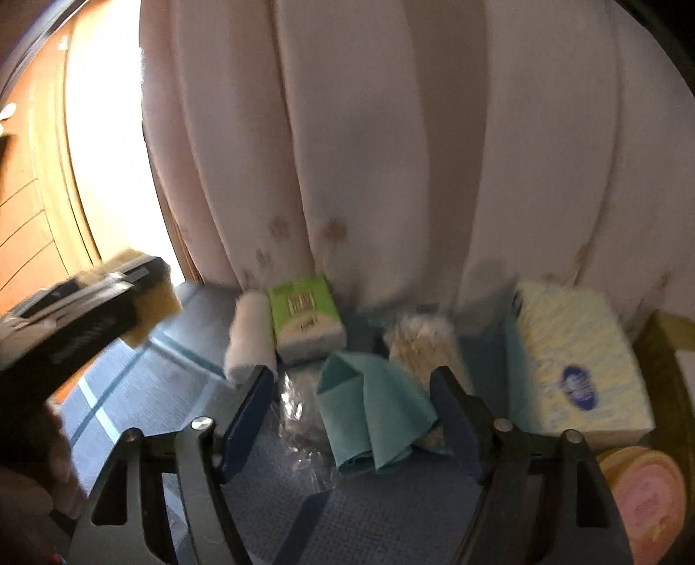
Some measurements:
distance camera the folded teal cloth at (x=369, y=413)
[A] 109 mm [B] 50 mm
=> A
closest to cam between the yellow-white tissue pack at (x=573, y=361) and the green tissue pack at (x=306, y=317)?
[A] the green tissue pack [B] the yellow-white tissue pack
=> B
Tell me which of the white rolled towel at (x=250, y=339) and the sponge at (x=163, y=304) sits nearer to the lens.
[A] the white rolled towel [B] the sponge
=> B
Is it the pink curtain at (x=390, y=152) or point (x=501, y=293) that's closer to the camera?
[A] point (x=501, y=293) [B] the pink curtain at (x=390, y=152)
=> B
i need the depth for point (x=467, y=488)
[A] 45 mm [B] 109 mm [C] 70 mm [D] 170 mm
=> B
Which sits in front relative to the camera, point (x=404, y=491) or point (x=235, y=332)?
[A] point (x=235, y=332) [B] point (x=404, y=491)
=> B
